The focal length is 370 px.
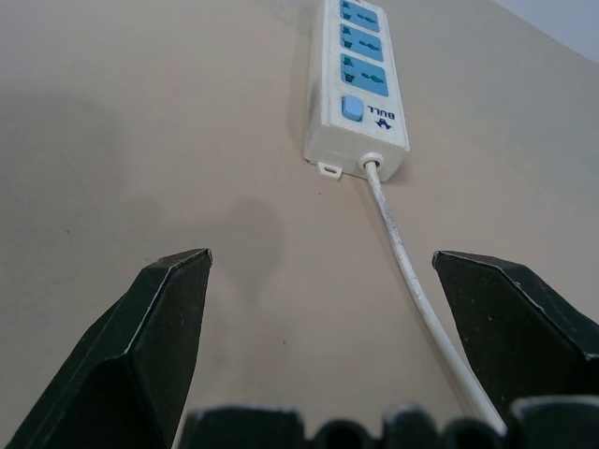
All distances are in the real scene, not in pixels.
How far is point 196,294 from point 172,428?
0.03 meters

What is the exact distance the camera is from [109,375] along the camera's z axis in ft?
0.19

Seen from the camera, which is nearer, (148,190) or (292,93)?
(148,190)

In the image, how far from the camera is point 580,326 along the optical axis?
0.06 metres

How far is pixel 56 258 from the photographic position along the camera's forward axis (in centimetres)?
14.3

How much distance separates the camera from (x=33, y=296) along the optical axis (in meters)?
0.13

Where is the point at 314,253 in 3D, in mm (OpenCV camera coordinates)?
(10, 15, 185)

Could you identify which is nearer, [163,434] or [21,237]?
[163,434]

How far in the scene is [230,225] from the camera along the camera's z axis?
177 millimetres

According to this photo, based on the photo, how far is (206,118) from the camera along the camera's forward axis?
0.688 feet

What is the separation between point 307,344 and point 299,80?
0.18 meters

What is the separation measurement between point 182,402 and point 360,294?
11.8 cm

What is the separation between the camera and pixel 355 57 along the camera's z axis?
229mm

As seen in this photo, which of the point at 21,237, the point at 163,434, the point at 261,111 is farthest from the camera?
the point at 261,111

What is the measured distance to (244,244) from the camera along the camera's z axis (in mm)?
174

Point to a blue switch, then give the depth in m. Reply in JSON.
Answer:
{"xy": [351, 109], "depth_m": 0.192}

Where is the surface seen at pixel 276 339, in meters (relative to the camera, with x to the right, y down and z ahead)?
(-0.008, 0.048, 0.154)

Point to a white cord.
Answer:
(413,281)

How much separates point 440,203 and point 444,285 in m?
0.15
